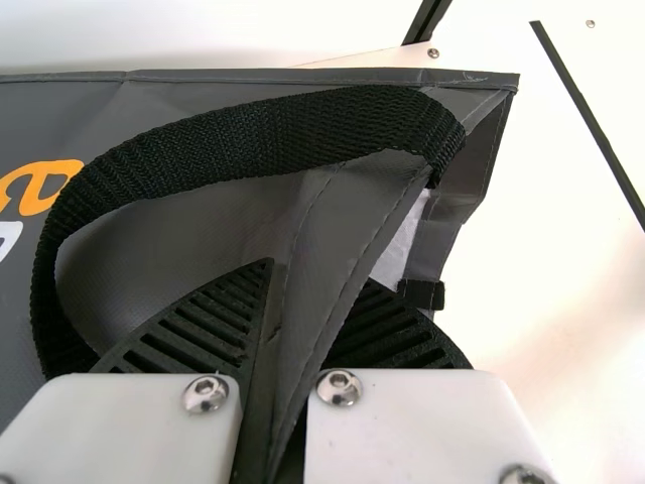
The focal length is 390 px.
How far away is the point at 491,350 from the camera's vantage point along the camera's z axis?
0.387m

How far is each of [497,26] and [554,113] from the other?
13.5cm

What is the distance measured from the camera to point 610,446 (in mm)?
382

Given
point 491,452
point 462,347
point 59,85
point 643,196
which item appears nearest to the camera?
point 491,452

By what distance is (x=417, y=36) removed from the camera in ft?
1.505

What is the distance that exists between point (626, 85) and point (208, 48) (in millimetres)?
531

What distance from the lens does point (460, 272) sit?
40.3 cm

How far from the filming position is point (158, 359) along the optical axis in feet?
0.279

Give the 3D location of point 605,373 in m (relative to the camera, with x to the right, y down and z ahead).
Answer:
(0.293, 0.143, 0.403)

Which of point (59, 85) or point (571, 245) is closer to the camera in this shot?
point (59, 85)

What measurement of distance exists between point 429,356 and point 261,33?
366mm

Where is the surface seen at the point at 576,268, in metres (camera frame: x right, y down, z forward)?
(0.281, 0.037, 0.430)

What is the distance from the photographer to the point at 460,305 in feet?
1.292

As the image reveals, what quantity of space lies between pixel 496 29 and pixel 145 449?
0.586 m

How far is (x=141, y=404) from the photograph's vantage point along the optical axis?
0.071 metres

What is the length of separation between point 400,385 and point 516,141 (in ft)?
1.518

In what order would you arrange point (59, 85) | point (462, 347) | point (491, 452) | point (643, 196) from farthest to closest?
point (643, 196) → point (462, 347) → point (59, 85) → point (491, 452)

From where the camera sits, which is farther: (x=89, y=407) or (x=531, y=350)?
(x=531, y=350)

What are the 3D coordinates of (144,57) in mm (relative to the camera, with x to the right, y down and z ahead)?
(-158, -158, 346)

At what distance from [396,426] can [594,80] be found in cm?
60.6

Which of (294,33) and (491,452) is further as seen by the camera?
(294,33)

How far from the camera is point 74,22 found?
0.292 metres

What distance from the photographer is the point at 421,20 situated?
1.423 ft
